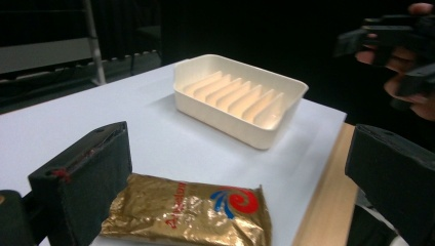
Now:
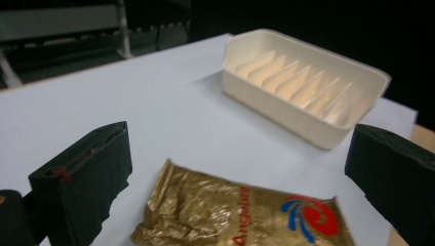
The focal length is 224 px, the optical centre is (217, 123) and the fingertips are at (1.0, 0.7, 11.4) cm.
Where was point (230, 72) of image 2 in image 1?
[180, 91]
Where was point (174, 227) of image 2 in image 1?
[120, 219]
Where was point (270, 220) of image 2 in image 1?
[199, 206]
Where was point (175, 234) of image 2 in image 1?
[120, 223]
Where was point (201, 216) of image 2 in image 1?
[142, 208]
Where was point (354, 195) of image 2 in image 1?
[282, 184]
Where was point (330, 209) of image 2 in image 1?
[255, 195]
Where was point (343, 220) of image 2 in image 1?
[264, 202]
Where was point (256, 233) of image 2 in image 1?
[186, 215]
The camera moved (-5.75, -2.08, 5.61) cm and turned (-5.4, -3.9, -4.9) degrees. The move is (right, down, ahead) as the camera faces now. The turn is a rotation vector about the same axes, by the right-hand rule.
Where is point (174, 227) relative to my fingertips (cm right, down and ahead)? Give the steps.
Match in image 1: (120, 219)
Lens distortion: small
Without the rotation = (120, 219) rotated by (5.4, 3.9, 4.9) degrees = (134, 185)
Shift in y = 185 - 227 = -42 px
Pixels from centre = 185 - 123 = 62 px
Depth = (focal length * move down - pixels from centre * move ahead) / shift = (224 * (-2.08) - 62 * 5.61) / (-42) = (-465.92 - 347.82) / (-42) = -813.74 / (-42) = 19.4 cm
Right of the camera ≈ -3.7 cm
Down from the camera ≈ 9.2 cm
From the fingertips = (right, down, depth) - fingertips = (-3.7, 9.2, 19.4) - (1.0, 0.7, 11.4) = (-4.7, 8.5, 8.0) cm
Between the fingers? no
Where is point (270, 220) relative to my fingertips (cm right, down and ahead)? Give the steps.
Match in image 1: (199, 206)
Lens distortion: small
Without the rotation = (199, 206) rotated by (5.4, 3.9, 4.9) degrees = (209, 181)
Shift in x = 209 - 270 = -61 px
Pixels from centre = 209 - 217 = -8 px
Depth = (focal length * move right - pixels from centre * move ahead) / shift = (224 * (-5.75) - (-8) * 5.61) / (-61) = (-1288 - (-44.88)) / (-61) = -1243.12 / (-61) = 20.4 cm
Right of the camera = (x - centre x) * depth / focal length = (270 - 217) * 20.4 / 224 = 4.8 cm
Down from the camera = (y - centre y) * depth / focal length = (220 - 123) * 20.4 / 224 = 8.8 cm
From the fingertips = (right, down, depth) - fingertips = (4.8, 8.8, 20.4) - (1.0, 0.7, 11.4) = (3.8, 8.1, 9.0) cm
Between the fingers? no
